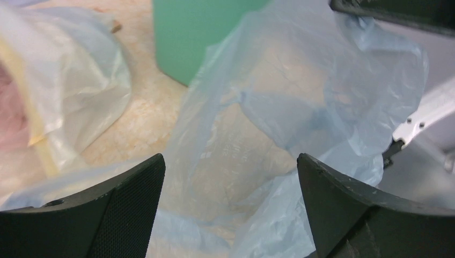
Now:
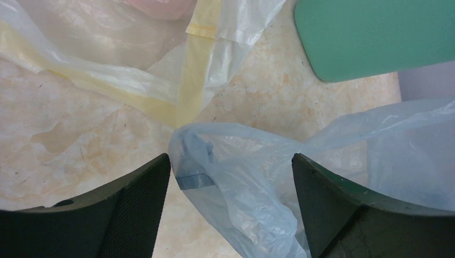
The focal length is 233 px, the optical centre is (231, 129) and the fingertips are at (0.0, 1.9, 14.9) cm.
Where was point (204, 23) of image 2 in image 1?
[36, 132]
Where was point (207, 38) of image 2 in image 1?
[41, 140]
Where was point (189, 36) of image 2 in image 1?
[33, 146]
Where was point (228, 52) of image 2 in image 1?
[58, 139]
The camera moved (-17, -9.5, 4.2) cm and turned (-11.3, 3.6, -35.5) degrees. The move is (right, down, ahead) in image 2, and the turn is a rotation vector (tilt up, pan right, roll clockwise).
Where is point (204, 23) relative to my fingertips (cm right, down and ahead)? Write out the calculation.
Same point in image 1: (36, 132)
Lens distortion: small
Without the rotation = (36, 132) rotated by (11.3, -3.6, 35.5) degrees = (50, -48)
Disparity in x = 50 − 204 = -154 px
Pixels from centre = 50 − 231 = -181 px
Depth = (focal length × move right − pixels from centre × move ahead) / disparity = (233 × (-17) − (-181) × 4.2) / (-154) = (-3961 − (-760.2)) / (-154) = -3200.8 / (-154) = 20.8 cm
Right of the camera = (x − centre x) × depth / focal length = (204 − 231) × 20.8 / 233 = -2.4 cm
Down from the camera = (y − centre y) × depth / focal length = (23 − 129) × 20.8 / 233 = -9.5 cm
From the fingertips = (right, down, depth) − fingertips = (-2.4, -9.5, 20.8) − (0.0, 1.9, 14.9) = (-2.4, -11.4, 5.9) cm
Between the fingers? no
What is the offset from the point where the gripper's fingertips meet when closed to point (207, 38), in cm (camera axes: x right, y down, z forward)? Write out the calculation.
Same point in image 1: (41, 140)
Lens distortion: small
Without the rotation = (41, 140) rotated by (11.3, -3.6, 35.5) degrees = (51, -36)
Disparity in x = 51 − 207 = -156 px
Pixels from centre = 51 − 231 = -180 px
Depth = (focal length × move right − pixels from centre × move ahead) / disparity = (233 × (-17) − (-180) × 4.2) / (-156) = (-3961 − (-756)) / (-156) = -3205 / (-156) = 20.5 cm
Right of the camera = (x − centre x) × depth / focal length = (207 − 231) × 20.5 / 233 = -2.1 cm
Down from the camera = (y − centre y) × depth / focal length = (38 − 129) × 20.5 / 233 = -8.0 cm
From the fingertips = (right, down, depth) − fingertips = (-2.1, -8.0, 20.5) − (0.0, 1.9, 14.9) = (-2.1, -9.9, 5.6) cm
Between the fingers? no
